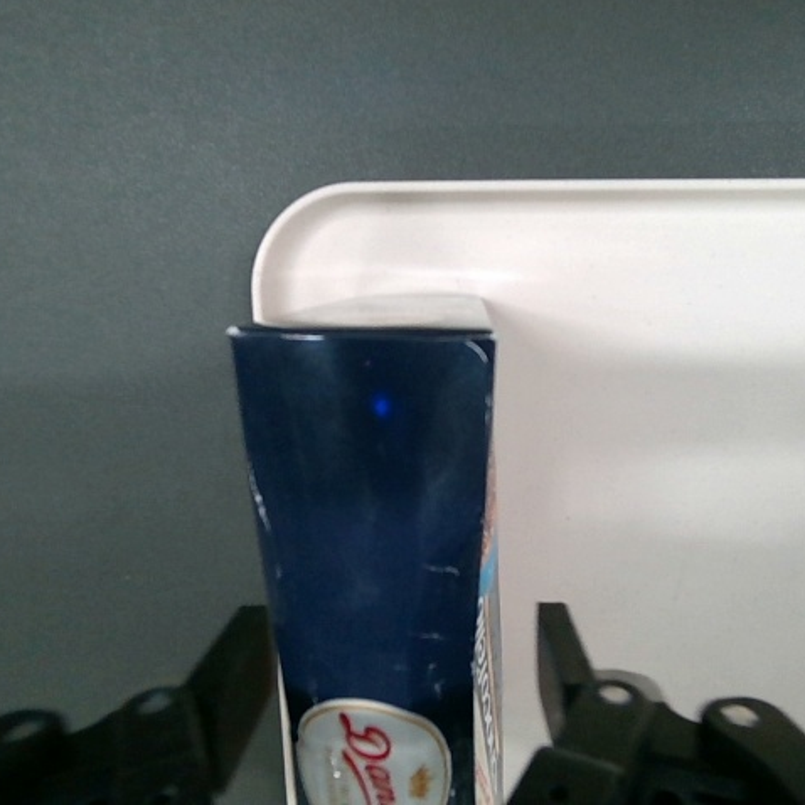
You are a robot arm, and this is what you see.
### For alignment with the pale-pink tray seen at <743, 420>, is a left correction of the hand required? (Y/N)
N

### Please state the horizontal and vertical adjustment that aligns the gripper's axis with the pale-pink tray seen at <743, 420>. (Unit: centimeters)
11.5 centimeters to the right, 3.8 centimeters up

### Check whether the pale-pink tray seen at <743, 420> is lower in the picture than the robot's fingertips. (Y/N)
N

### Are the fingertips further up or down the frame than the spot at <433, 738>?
up

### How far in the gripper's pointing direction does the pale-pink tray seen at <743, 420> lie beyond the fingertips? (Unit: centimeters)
6.6 centimeters

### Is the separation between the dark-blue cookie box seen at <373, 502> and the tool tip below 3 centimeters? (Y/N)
N

